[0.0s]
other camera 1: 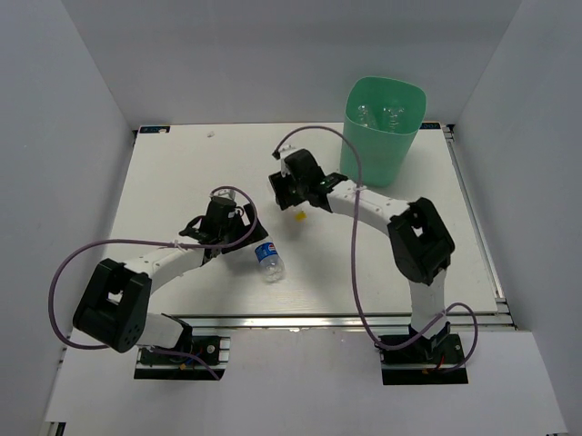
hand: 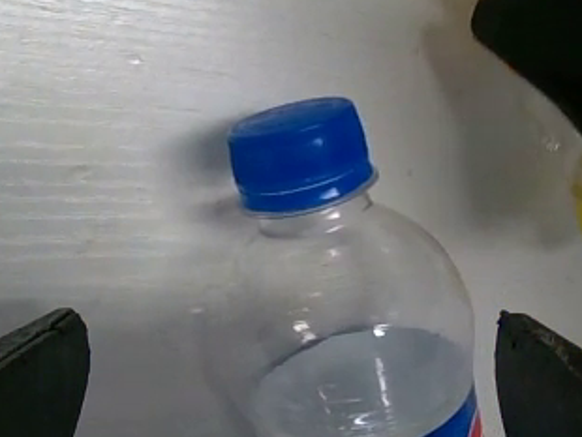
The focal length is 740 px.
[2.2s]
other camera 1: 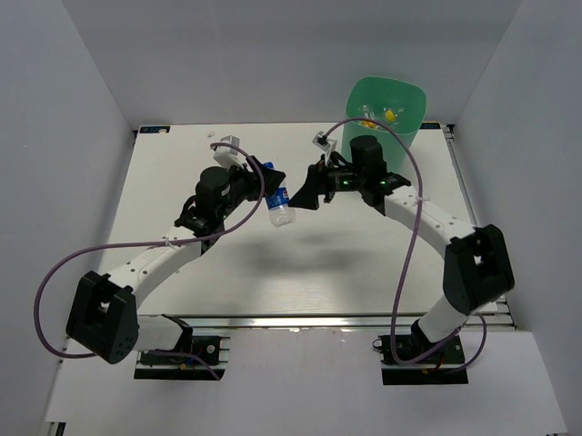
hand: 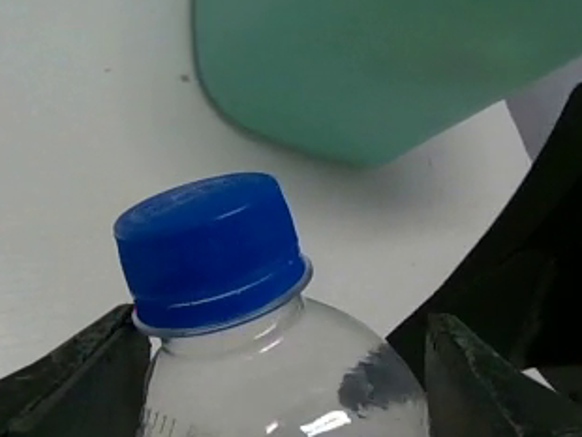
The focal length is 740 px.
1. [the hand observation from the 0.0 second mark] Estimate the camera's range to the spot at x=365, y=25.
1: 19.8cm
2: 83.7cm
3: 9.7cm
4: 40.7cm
1
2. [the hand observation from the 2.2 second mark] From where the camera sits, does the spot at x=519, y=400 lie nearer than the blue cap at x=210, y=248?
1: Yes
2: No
1
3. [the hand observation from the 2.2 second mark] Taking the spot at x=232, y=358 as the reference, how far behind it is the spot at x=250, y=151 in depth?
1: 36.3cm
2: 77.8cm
1
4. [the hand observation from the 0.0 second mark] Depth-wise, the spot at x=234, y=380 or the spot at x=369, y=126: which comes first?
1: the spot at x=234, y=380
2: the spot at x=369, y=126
1
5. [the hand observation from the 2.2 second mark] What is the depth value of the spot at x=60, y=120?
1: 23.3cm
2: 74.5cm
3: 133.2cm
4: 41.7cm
4
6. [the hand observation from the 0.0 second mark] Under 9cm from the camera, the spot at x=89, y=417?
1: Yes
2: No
2
